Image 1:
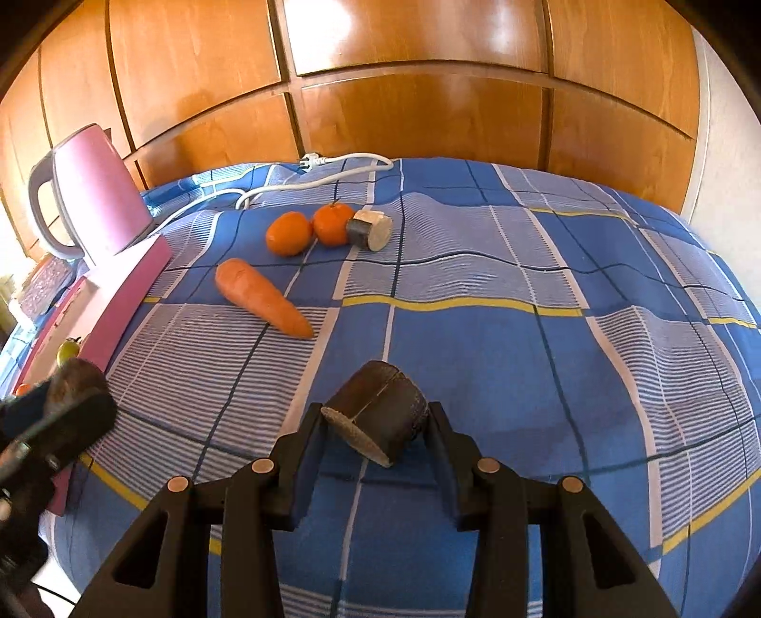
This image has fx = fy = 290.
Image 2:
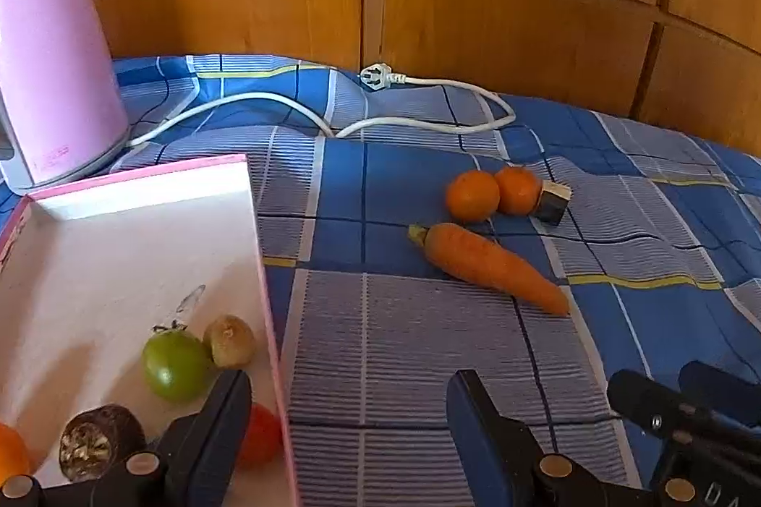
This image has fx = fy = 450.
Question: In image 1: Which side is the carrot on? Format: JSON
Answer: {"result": "left"}

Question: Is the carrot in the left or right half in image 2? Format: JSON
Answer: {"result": "right"}

